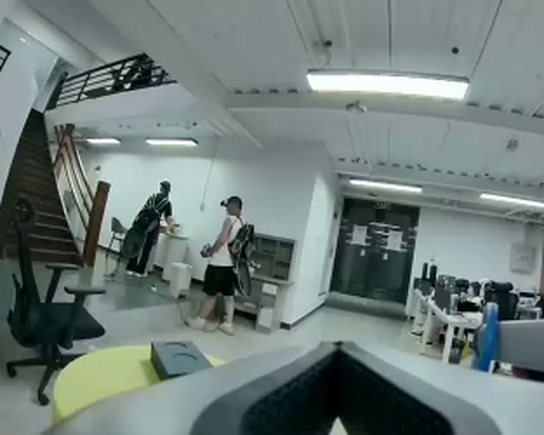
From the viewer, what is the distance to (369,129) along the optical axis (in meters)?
2.947

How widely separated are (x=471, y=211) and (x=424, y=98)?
3206 millimetres

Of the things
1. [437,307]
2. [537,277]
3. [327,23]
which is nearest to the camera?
[327,23]

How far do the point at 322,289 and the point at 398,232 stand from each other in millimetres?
1817

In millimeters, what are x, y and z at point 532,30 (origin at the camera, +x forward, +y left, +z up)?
(911, -1549, 1219)

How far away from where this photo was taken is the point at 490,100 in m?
1.694

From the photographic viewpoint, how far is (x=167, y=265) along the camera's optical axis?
3.812 m

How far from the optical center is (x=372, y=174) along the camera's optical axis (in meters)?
4.026

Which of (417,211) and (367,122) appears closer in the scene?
(367,122)

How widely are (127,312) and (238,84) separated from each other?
8.248 ft

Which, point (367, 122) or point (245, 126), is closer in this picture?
point (367, 122)

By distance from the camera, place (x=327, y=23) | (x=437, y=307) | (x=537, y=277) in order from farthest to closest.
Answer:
(x=537, y=277)
(x=437, y=307)
(x=327, y=23)

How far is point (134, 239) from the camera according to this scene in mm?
3676

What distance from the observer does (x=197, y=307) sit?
122.73 inches

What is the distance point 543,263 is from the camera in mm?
3415

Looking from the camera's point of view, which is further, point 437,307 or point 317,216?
point 317,216

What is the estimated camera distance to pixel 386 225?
461.0cm

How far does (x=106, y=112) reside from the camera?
3936 mm

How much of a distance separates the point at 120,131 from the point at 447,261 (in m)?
6.653

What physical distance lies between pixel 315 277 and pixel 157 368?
3.699 meters

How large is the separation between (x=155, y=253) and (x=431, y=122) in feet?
14.122

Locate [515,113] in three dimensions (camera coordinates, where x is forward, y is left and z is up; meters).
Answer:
(1.680, -2.203, 1.002)

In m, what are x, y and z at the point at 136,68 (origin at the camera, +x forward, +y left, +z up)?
(4.053, 2.391, 2.472)
